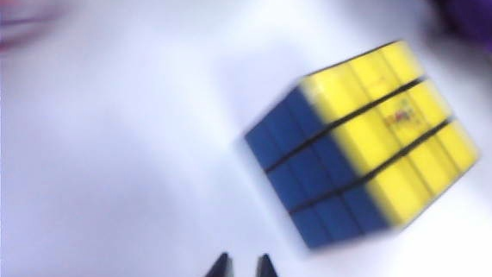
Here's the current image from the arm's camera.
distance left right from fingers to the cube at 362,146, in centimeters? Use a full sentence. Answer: The lateral move that lines the hand up with the cube at 362,146 is 3.4 cm right.
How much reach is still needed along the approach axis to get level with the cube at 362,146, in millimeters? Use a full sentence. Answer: Along the gripper's pointing direction, the cube at 362,146 lies ahead of the fingertips by 38 mm.
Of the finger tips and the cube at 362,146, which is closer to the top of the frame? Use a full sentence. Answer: The cube at 362,146 is closer to the top edge than the finger tips.
